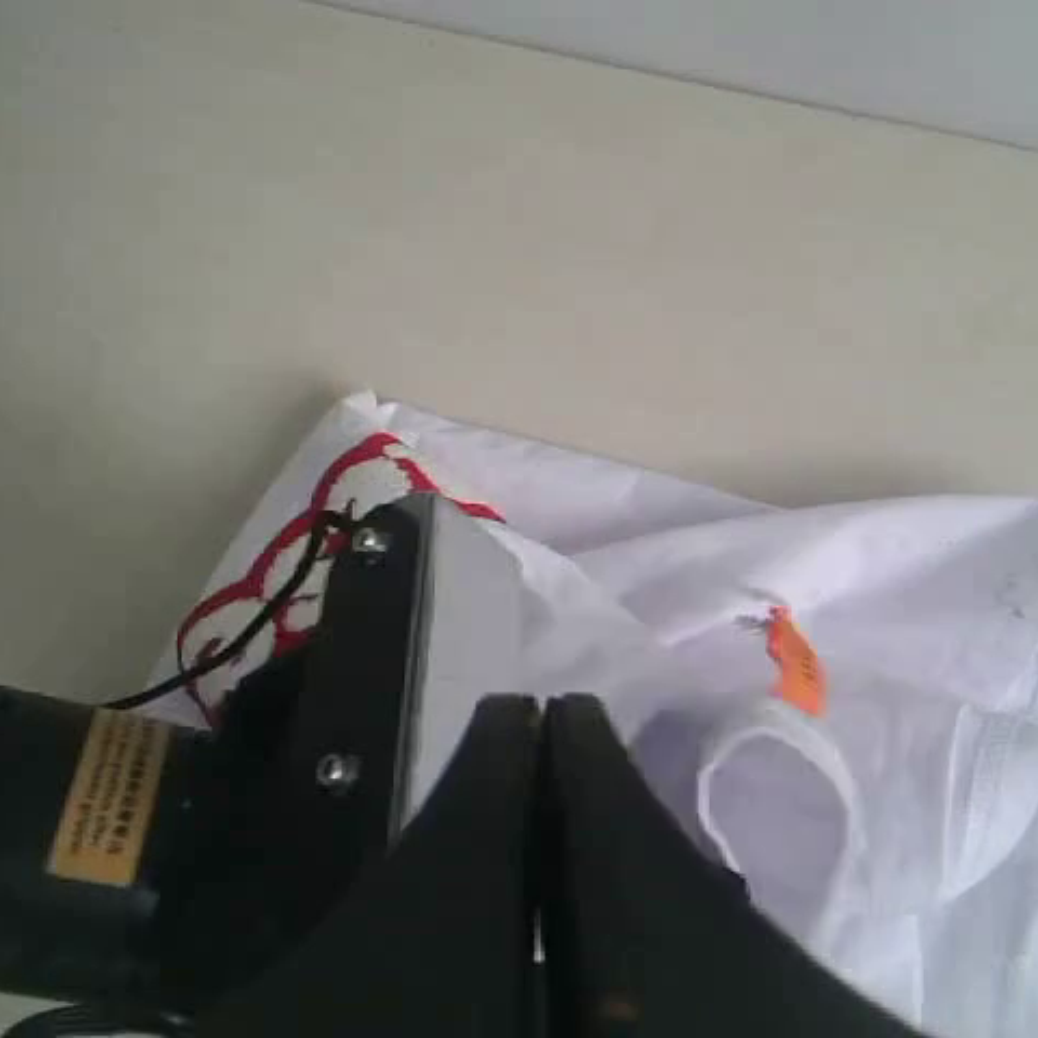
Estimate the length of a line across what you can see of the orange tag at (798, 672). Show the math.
Actual size ≈ 3.9 cm
Edge pixels: (780, 607), (811, 715)
Apparent size = √((811 − 780)² + (715 − 607)²) = 112 px
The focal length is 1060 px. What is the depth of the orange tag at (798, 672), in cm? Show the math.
Depth = focal length × actual size / apparent size = 1060 × 3.9 / 112 = 36.9 cm
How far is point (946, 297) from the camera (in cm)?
41.4
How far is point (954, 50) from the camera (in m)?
0.433
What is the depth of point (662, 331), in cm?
44.7
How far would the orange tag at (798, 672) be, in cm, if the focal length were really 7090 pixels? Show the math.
Depth = focal length × actual size / apparent size = 7090 × 3.9 / 112 = 246.9 cm
